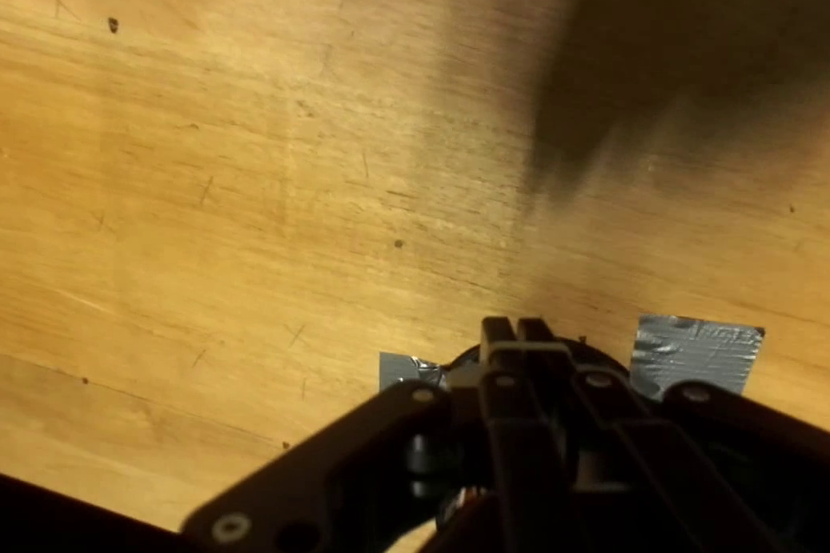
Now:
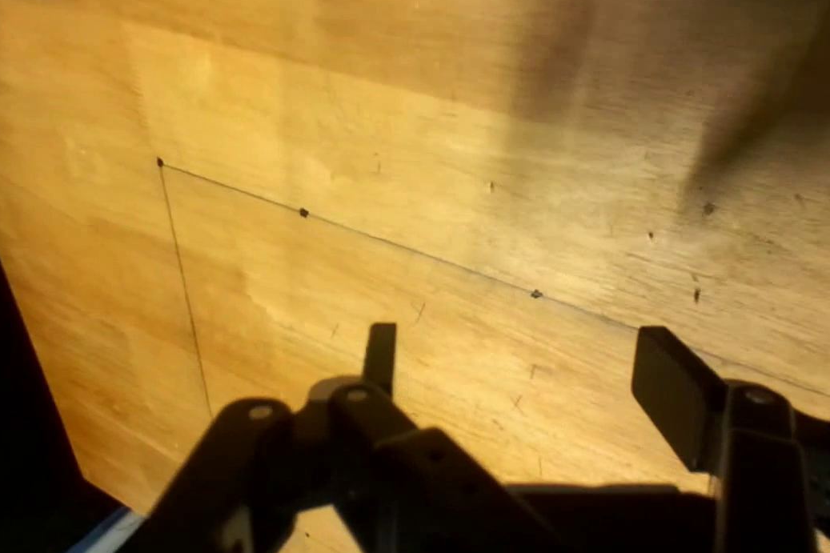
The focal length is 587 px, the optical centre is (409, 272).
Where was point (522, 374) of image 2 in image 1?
[337, 9]
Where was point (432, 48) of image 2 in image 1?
out of view
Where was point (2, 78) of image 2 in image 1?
out of view
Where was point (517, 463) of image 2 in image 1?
[345, 180]
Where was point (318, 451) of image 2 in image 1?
on the gripper
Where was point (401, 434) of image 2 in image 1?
on the gripper
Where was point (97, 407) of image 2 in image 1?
out of view
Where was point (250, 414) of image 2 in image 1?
on the gripper
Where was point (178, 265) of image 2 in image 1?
out of view
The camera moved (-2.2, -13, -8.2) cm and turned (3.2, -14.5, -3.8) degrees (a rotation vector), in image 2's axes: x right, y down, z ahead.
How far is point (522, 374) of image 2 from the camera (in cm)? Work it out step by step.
In image 1: (337, 9)
Lens distortion: small
With the camera's turn undone = (337, 9) rotated by (-3.2, 14.5, 3.8) degrees = (503, 47)
Shift in y = 47 − 374 = -327 px
Pixels from centre = 47 − 272 = -225 px
Depth = (focal length × move down − pixels from centre × move ahead) / shift = (587 × (-13) − (-225) × (-8.2)) / (-327) = (-7631 − 1845) / (-327) = -9476 / (-327) = 29.0 cm
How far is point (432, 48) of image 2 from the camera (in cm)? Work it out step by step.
In image 1: out of view, so can't triangulate
Estimated depth ≈ 22.5 cm
